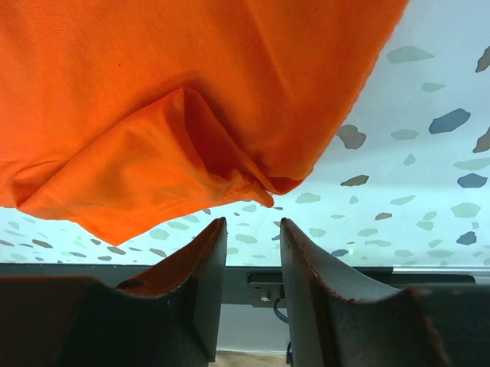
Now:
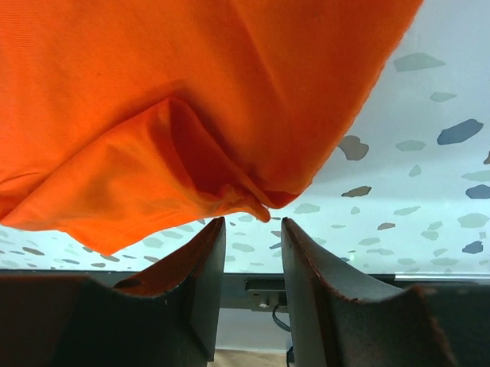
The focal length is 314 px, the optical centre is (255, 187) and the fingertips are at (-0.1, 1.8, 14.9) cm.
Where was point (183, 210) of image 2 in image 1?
[191, 199]
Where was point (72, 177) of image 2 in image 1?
[90, 162]
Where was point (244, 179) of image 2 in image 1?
[250, 165]
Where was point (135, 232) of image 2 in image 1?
[143, 222]
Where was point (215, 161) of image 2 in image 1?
[223, 148]
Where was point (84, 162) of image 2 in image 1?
[103, 147]
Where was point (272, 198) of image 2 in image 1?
[276, 185]
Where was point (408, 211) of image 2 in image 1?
[404, 201]
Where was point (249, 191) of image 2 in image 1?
[254, 177]
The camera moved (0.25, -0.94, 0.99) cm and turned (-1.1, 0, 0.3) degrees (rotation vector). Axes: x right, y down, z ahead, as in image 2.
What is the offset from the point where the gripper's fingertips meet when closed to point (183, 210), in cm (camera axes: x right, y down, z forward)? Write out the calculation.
Match in image 1: (191, 199)
Lens distortion: small
Corrected for the turn = (191, 199) rotated by (1.1, 0, -0.3) degrees = (191, 193)
Shift in y = 193 - 210 = -17 px
Pixels from centre = 193 - 187 = 6 px
Depth = (focal length × move down - pixels from centre × move ahead) / shift = (314 × (-0.94) - 6 × 0.99) / (-17) = (-295.16 - 5.94) / (-17) = -301.1 / (-17) = 17.7 cm
Right of the camera = (x - centre x) × depth / focal length = (183 - 255) × 17.7 / 314 = -4.1 cm
Down from the camera = (y - centre y) × depth / focal length = (210 - 187) × 17.7 / 314 = 1.3 cm
Offset = (right, down, depth) - fingertips = (-4.1, 1.3, 17.7) - (-0.1, 1.8, 14.9) = (-4.0, -0.5, 2.8) cm
Would closing now pinch that exact spot? no
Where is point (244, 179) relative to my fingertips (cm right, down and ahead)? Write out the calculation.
Match in image 1: (250, 165)
Lens distortion: small
Corrected for the turn = (250, 165) rotated by (1.1, 0, -0.3) degrees = (250, 159)
Shift in y = 159 - 179 = -20 px
Pixels from centre = 159 - 187 = -28 px
Depth = (focal length × move down - pixels from centre × move ahead) / shift = (314 × (-0.94) - (-28) × 0.99) / (-20) = (-295.16 - (-27.72)) / (-20) = -267.44 / (-20) = 13.4 cm
Right of the camera = (x - centre x) × depth / focal length = (244 - 255) × 13.4 / 314 = -0.5 cm
Down from the camera = (y - centre y) × depth / focal length = (179 - 187) × 13.4 / 314 = -0.3 cm
Offset = (right, down, depth) - fingertips = (-0.5, -0.3, 13.4) - (-0.1, 1.8, 14.9) = (-0.4, -2.1, -1.5) cm
Would closing now pinch that exact spot? no
